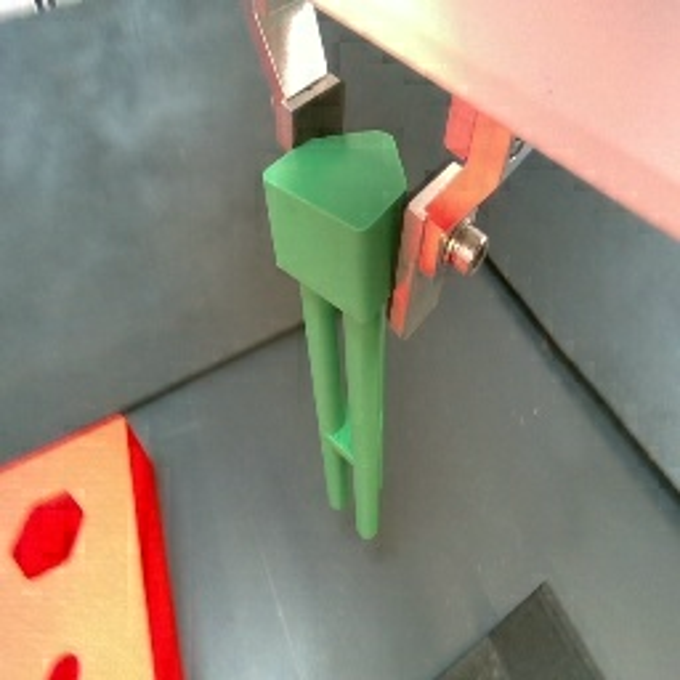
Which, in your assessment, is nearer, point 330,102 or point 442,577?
point 330,102

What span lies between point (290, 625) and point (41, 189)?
265 mm

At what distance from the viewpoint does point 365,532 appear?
0.689 feet

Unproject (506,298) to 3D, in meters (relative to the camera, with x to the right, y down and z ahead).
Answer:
(0.150, -0.028, 0.357)

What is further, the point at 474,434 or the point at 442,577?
the point at 474,434

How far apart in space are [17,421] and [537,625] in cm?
33.7

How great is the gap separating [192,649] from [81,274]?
0.198m

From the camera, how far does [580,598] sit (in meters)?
0.244

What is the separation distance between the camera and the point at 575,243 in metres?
0.319

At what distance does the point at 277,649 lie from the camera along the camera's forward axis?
9.25 inches

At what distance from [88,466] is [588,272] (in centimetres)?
35.5

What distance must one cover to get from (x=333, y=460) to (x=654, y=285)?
0.822 feet

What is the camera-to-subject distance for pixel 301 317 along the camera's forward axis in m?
0.340

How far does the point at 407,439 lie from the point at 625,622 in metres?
0.147

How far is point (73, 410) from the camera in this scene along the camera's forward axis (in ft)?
0.962

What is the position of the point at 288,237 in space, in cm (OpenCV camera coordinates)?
(-1.4, -2.5, 13.4)

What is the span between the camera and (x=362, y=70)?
0.331 m

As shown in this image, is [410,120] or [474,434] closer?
[474,434]

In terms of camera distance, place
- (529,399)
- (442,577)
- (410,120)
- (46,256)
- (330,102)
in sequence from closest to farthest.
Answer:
(330,102), (442,577), (46,256), (529,399), (410,120)

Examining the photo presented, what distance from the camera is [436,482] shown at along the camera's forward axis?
28.0 cm

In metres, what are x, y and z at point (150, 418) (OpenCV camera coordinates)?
(-0.135, 0.042, 0.308)

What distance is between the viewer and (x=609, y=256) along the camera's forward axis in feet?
0.995

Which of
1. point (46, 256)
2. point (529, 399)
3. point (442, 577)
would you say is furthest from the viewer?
point (529, 399)
